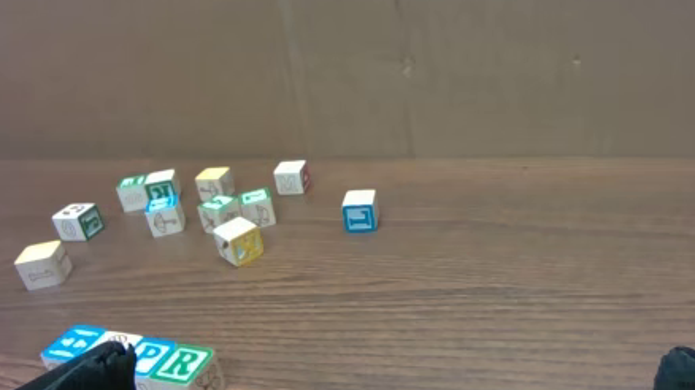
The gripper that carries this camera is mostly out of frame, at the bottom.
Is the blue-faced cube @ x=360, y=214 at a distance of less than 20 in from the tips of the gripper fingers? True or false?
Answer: True.
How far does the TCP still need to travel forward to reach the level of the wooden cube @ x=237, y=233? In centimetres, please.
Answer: About 32.6 cm.
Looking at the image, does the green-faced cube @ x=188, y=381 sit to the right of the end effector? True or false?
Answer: False.
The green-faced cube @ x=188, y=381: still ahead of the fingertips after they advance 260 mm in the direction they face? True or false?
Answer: False.
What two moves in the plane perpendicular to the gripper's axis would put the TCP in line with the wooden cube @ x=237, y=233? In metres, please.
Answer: 0.158 m left and 0.161 m down.
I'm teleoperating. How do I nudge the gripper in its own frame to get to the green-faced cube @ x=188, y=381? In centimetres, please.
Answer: 13.4 cm left, 16.3 cm down and 15.6 cm forward.
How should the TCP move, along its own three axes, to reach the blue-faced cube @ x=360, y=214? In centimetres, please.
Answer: 5.0 cm left, 16.0 cm down and 36.3 cm forward.
